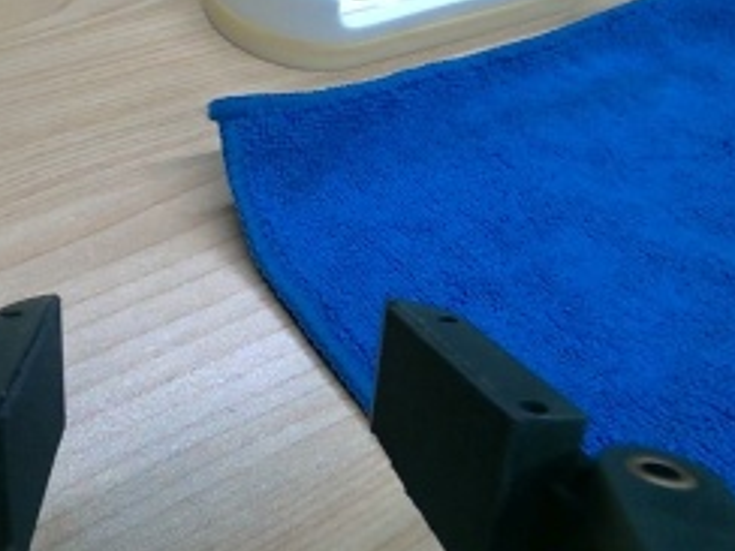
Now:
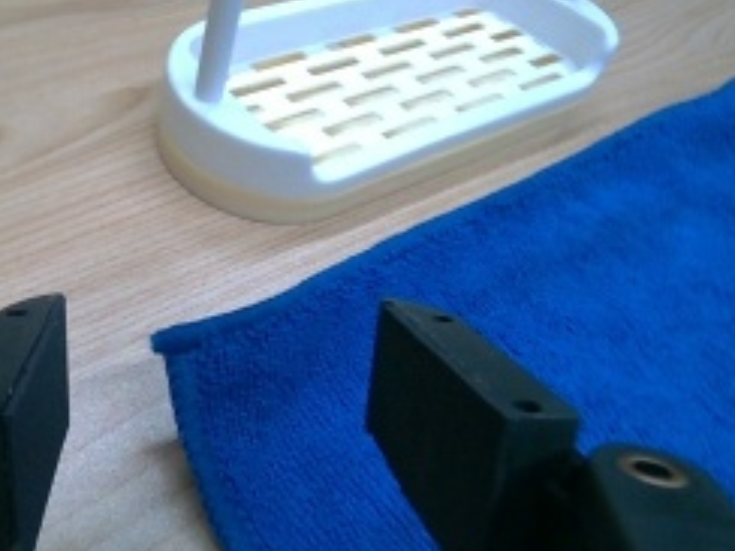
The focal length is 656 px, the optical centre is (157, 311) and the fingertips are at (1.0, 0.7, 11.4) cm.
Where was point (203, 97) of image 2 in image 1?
out of view
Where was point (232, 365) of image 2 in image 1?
[272, 135]
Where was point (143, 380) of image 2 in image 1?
[198, 167]
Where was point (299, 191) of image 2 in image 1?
[327, 36]
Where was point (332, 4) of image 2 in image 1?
out of view
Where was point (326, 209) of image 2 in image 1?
[350, 58]
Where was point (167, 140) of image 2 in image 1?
out of view
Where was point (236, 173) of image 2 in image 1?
[272, 18]
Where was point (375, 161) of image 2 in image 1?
[395, 15]
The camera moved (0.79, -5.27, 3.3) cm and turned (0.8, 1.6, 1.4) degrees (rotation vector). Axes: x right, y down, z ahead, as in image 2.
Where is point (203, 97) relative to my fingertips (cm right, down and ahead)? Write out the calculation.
Same point in image 1: out of view, so can't triangulate
Depth ≈ 17.0 cm
Right of the camera = (x - centre x) * depth / focal length = (203 - 157) * 17.0 / 656 = 1.2 cm
Down from the camera = (y - centre y) * depth / focal length = (97 - 311) * 17.0 / 656 = -5.5 cm
From the fingertips = (right, down, depth) - fingertips = (1.2, -5.5, 17.0) - (1.0, 0.7, 11.4) = (0.2, -6.2, 5.6) cm
Between the fingers? no
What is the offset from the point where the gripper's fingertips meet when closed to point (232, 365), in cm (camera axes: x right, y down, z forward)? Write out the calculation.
Same point in image 1: (272, 135)
Lens distortion: small
Without the rotation = (272, 135) rotated by (-0.8, -1.6, -1.4) degrees = (249, 143)
Shift in y = 143 - 365 = -222 px
Pixels from centre = 143 - 311 = -168 px
Depth = (focal length * move down - pixels from centre * move ahead) / shift = (656 * (-5.27) - (-168) * 3.3) / (-222) = (-3457.12 - (-554.4)) / (-222) = -2902.72 / (-222) = 13.1 cm
Right of the camera = (x - centre x) * depth / focal length = (232 - 157) * 13.1 / 656 = 1.5 cm
Down from the camera = (y - centre y) * depth / focal length = (365 - 311) * 13.1 / 656 = 1.1 cm
From the fingertips = (right, down, depth) - fingertips = (1.5, 1.1, 13.1) - (1.0, 0.7, 11.4) = (0.5, 0.4, 1.7) cm
Between the fingers? no
